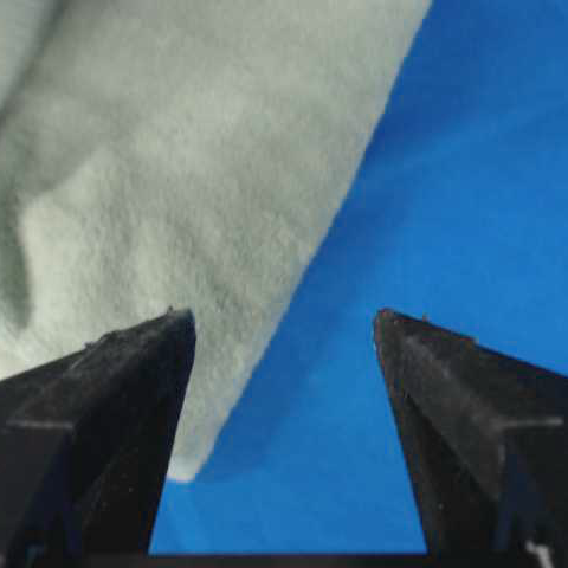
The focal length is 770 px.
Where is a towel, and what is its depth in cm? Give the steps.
Location: (169, 159)
Endpoints: (6, 106), (307, 263)
Size in the image = sqrt((307 - 6)**2 + (263 - 106)**2) = 339 px
Actual size ~ 15.3 cm
Distance = focal length * actual size / size in the image = 770 * 15.3 / 339 = 34.8 cm
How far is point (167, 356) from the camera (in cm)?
12.6
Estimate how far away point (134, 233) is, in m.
0.319
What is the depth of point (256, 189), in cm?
31.9
